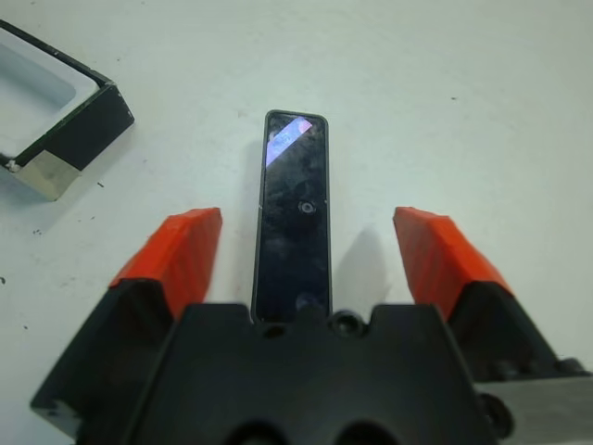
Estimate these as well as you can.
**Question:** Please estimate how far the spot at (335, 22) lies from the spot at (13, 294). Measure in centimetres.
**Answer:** 20.5 cm

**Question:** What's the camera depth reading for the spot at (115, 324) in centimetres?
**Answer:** 6.3 cm

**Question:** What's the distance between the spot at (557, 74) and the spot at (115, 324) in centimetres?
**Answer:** 27.3 cm

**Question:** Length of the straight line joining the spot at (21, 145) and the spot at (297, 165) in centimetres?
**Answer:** 9.6 cm

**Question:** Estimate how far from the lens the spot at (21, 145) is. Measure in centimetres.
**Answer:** 9.2 cm

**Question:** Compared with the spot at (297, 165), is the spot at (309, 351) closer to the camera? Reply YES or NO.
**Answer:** YES

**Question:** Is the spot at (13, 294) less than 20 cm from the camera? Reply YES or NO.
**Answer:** YES

